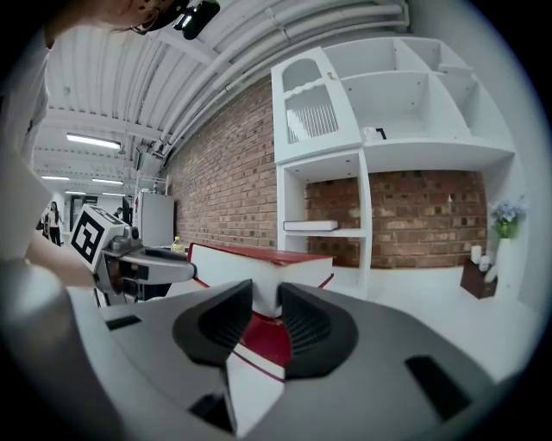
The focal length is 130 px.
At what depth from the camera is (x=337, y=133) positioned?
12.87 inches

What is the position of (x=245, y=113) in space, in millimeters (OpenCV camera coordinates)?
(-235, -1011, 1019)

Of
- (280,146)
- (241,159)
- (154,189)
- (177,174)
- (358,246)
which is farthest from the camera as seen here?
(177,174)

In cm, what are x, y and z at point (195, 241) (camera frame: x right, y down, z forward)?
(-90.9, 26.6, 144.5)

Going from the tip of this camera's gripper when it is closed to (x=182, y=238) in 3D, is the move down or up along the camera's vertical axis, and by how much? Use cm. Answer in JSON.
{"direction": "down", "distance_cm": 21.9}

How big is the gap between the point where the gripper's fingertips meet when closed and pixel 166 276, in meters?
0.137

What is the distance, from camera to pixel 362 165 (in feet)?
1.006

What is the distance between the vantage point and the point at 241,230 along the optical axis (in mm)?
1002

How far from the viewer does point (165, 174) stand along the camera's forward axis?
8.390ft

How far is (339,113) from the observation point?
31.8cm

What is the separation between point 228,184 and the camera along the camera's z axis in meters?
1.103

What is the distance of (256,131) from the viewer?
3.050 ft

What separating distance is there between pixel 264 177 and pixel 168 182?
100.86 inches

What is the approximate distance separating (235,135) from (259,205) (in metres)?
0.748

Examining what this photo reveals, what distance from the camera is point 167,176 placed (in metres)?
2.112

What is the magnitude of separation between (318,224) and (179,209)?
2.092m

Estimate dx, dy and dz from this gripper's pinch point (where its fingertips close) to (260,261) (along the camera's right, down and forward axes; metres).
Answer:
(-0.001, -0.017, 0.003)

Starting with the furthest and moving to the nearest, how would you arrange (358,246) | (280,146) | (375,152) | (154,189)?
1. (154,189)
2. (358,246)
3. (280,146)
4. (375,152)

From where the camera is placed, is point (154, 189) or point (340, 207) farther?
point (154, 189)

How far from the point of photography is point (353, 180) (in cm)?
56.8

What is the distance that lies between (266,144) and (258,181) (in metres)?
0.286

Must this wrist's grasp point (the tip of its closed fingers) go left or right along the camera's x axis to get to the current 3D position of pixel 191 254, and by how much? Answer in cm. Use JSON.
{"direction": "left", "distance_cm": 11.2}

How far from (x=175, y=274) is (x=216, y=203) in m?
1.152

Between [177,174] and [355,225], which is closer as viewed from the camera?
[355,225]

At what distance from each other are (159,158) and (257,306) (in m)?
3.458

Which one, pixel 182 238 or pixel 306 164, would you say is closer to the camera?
pixel 306 164

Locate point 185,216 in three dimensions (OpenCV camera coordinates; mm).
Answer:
(-1175, -44, 1630)
